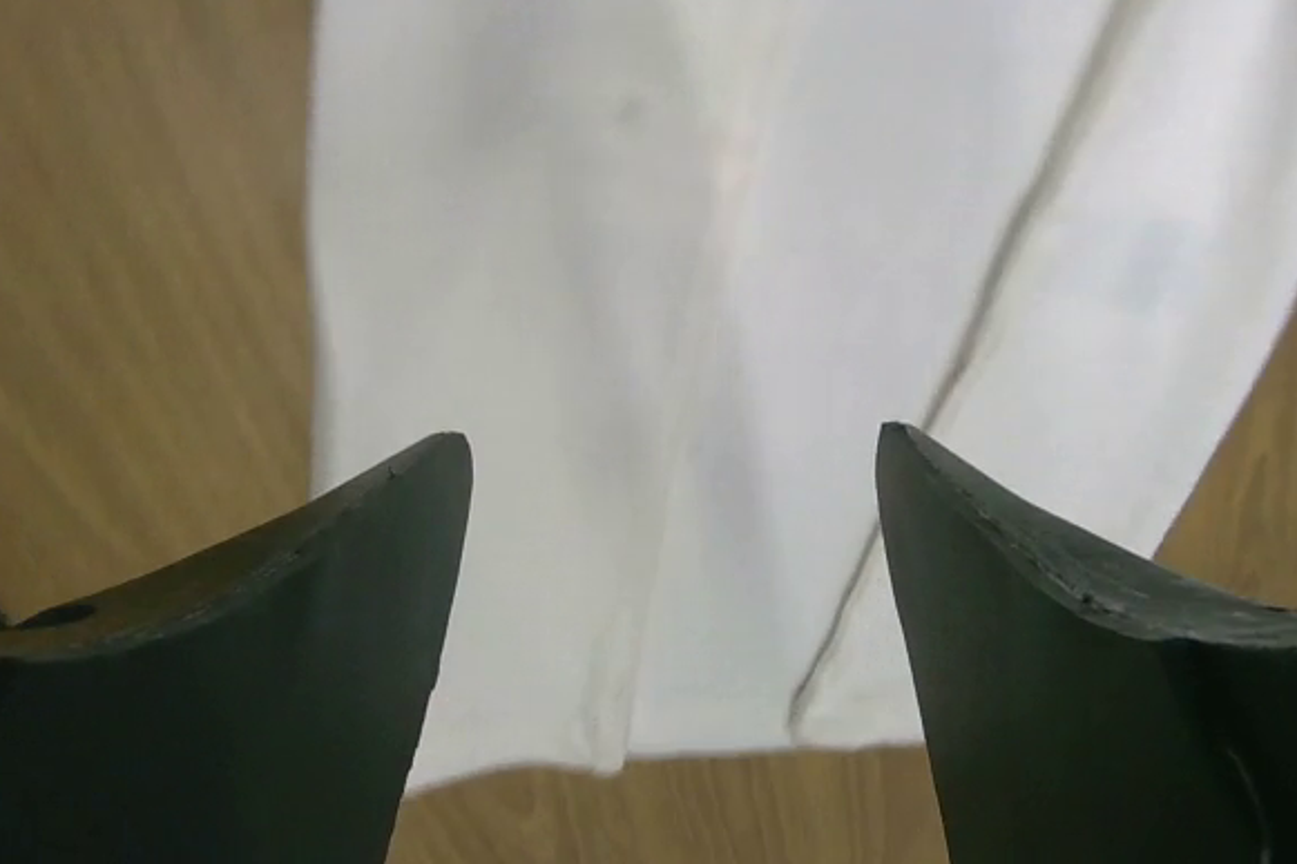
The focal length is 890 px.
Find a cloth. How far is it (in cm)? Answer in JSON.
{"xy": [760, 126], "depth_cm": 22.3}
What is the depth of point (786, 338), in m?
0.251
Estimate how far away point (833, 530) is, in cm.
28.3
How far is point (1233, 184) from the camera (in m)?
0.251
